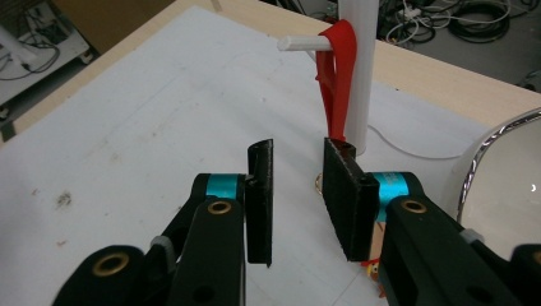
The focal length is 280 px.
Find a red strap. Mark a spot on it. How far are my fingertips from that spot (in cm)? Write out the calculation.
Where the fingertips would meet: at (292, 168), depth ≈ 11.2 cm
Red strap: at (342, 33), depth ≈ 14.7 cm
Forward = object depth − fingertip depth = 14.7 − 11.2 = 3.5 cm
Right of the fingertips ≈ 3.0 cm
Down from the fingertips ≈ -7.0 cm
Total distance = √(forward² + right² + down²) = √(3.5² + 3.0² + (-7.0)²) = 8.4 cm
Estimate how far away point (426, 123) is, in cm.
26.5
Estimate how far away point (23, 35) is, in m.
1.660
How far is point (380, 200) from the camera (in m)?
0.079
